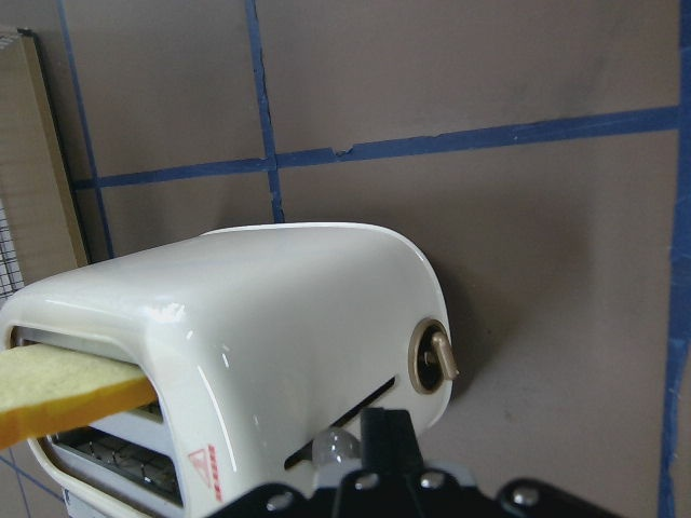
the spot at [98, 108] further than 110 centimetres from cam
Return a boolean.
false
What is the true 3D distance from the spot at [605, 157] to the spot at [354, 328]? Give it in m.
around 0.140 metres
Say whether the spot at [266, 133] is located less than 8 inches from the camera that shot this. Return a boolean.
false
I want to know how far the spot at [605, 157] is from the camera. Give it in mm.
around 232 millimetres
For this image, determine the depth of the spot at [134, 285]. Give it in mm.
around 226 millimetres
